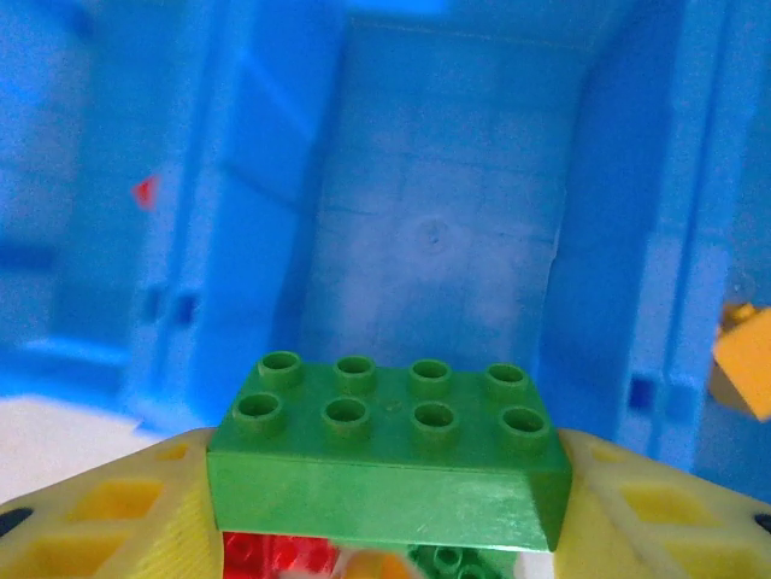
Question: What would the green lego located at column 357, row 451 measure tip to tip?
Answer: around 0.061 meters

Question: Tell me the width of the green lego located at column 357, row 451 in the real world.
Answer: Approximately 0.032 meters.

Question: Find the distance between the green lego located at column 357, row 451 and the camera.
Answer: Maybe 0.080 meters.

